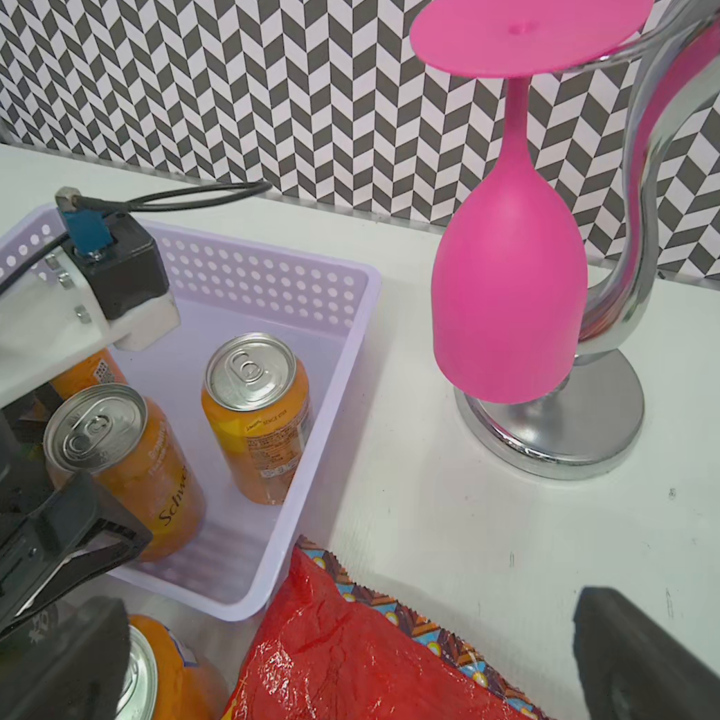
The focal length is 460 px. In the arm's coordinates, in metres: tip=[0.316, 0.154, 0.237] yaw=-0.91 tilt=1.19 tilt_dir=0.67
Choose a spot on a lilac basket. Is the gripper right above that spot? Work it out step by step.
Lilac basket: pixel (243, 287)
Going straight down, the gripper lands at: (332, 713)
Error right in the image: about -0.073 m
Error up in the image: about 0.284 m
Image right, in the arm's axes = (cos(yaw), sin(yaw)) = (cos(-0.91), sin(-0.91)) = (0.614, -0.790)
Image up, in the arm's axes = (-sin(yaw), cos(yaw)) = (0.790, 0.614)
Move = error right * image right + error up * image up = -0.073 * (0.614, -0.790) + 0.284 * (0.790, 0.614) = (0.180, 0.232) m
New position = tip + move = (0.316, 0.154) + (0.180, 0.232) = (0.496, 0.386) m
Length of the move = sqrt(0.180^2 + 0.232^2) = 0.294 m
Lined up (within 0.02 m)? 0.294 >= 0.02, so no
